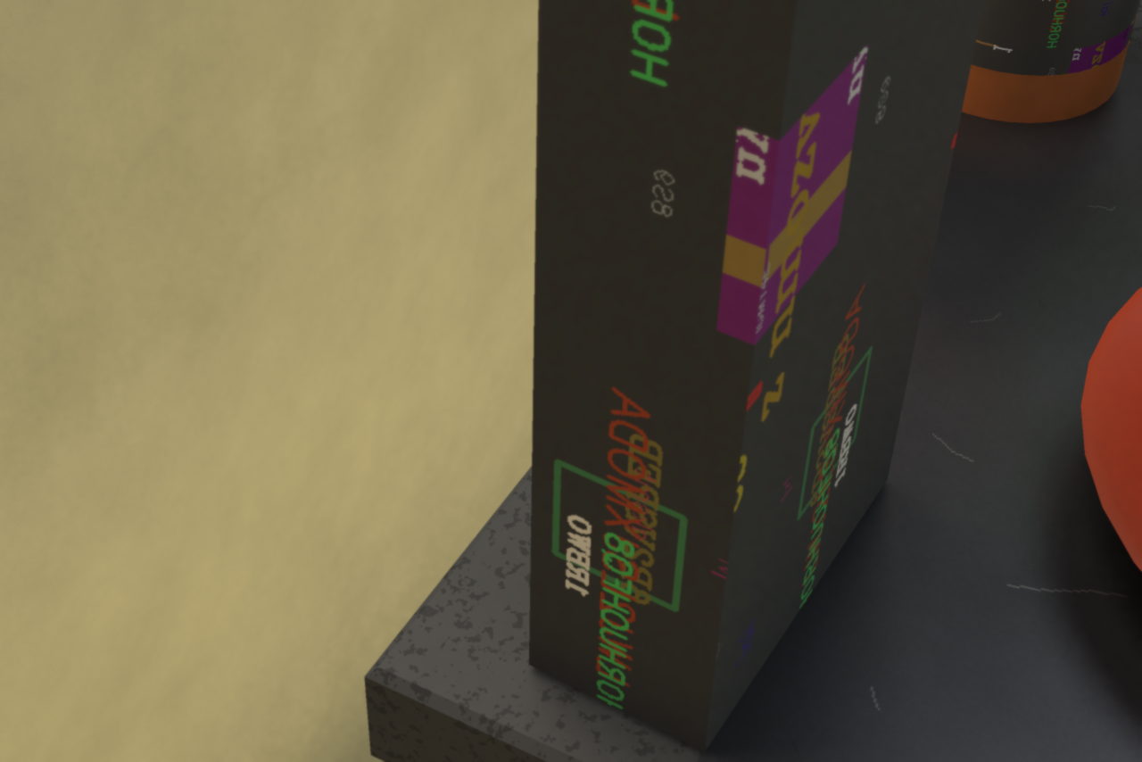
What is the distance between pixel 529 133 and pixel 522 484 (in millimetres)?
634

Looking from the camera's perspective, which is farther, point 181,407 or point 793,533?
point 181,407

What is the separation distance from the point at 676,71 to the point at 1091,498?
0.183 metres

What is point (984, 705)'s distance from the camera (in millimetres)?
348

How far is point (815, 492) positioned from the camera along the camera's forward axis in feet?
1.107

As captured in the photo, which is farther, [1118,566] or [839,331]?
[1118,566]

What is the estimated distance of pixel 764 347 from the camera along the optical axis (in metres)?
0.274

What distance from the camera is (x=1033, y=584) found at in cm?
37.0

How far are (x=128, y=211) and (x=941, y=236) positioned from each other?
35.5cm

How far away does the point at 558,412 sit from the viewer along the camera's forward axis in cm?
30.2

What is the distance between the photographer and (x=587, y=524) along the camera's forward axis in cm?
31.6

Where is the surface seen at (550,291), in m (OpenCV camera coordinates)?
(-0.003, -0.014, 0.286)

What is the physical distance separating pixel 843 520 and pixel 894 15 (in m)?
0.128

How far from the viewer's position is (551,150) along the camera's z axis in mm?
268

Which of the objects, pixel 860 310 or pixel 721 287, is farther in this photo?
pixel 860 310

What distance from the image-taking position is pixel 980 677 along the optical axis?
1.156ft

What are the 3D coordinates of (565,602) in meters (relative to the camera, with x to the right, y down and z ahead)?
(-0.001, 0.040, 0.333)

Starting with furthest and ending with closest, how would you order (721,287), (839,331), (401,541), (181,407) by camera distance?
1. (401,541)
2. (181,407)
3. (839,331)
4. (721,287)

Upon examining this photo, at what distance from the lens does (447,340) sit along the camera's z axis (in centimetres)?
100.0

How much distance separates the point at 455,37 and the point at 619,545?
0.607 metres

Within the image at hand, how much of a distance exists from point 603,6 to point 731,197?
0.032m

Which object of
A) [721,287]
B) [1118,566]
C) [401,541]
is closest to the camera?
[721,287]

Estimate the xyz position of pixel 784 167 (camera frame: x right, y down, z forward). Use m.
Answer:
(0.029, -0.029, 0.251)
